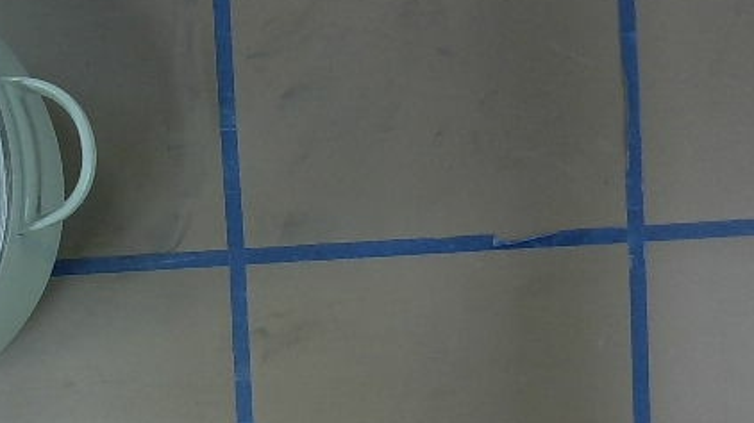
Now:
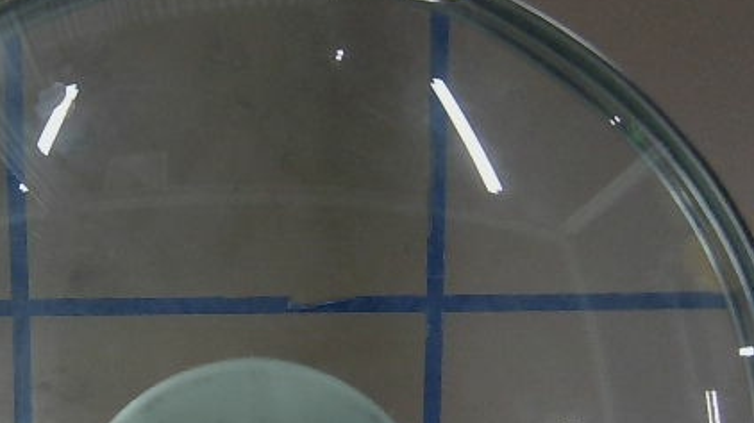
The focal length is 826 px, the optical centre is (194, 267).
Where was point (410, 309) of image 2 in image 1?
[612, 241]
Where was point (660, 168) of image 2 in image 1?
out of view
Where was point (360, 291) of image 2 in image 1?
[563, 225]
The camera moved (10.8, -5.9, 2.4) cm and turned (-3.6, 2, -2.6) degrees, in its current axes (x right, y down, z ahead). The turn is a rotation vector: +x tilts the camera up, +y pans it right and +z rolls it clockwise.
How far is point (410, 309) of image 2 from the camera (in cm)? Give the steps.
In image 1: (612, 241)
Lens distortion: small
Corrected for the turn = (612, 241) rotated by (3.6, -2, 2.6) degrees = (580, 208)
Parallax in x = 580 - 410 = 170 px
Pixels from centre = 580 - 194 = 386 px
Depth = (focal length · move right - pixels from centre · move ahead) / parallax = (826 · 10.8 - 386 · 2.4) / 170 = (8920.8 - 926.4) / 170 = 7994.4 / 170 = 47.0 cm
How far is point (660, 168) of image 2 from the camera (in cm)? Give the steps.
In image 1: out of view, so can't triangulate
Depth ≈ 17.8 cm
